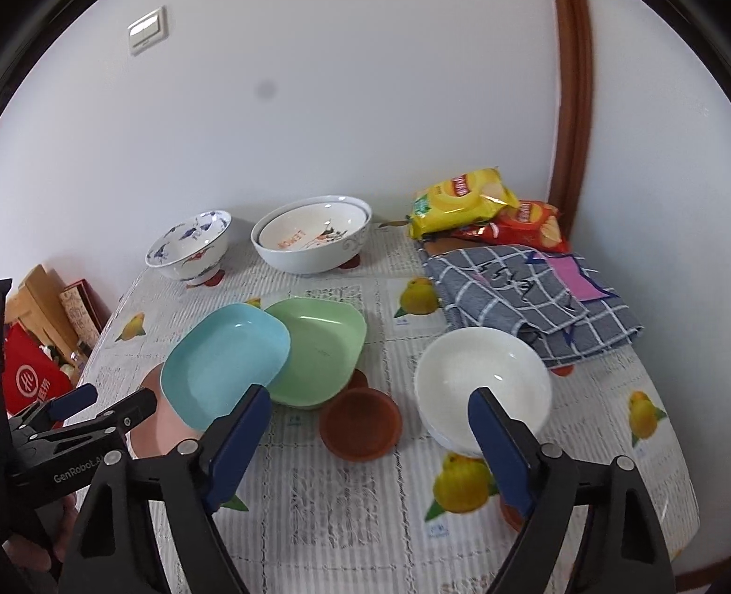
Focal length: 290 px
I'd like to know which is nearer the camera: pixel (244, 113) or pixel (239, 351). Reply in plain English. Pixel (239, 351), by the look of it.
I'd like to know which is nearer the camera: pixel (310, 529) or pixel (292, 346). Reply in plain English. Pixel (310, 529), by the look of it.
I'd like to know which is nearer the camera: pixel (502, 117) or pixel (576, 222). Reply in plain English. Pixel (502, 117), by the look of it.
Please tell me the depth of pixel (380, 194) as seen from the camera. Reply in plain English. Close to 54.2 cm.
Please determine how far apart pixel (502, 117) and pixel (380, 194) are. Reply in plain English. Close to 30.0 cm.
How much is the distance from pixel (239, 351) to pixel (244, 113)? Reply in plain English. Roughly 41.9 cm in a straight line.
